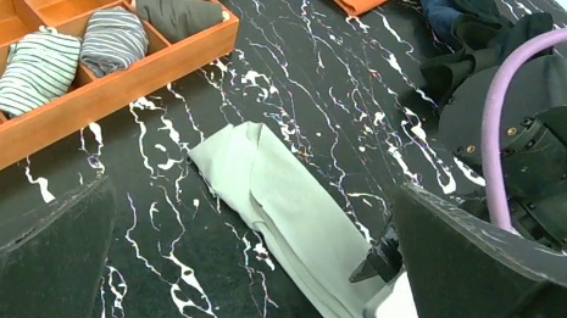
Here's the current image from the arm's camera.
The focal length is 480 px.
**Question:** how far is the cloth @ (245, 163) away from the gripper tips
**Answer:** 31.2 centimeters

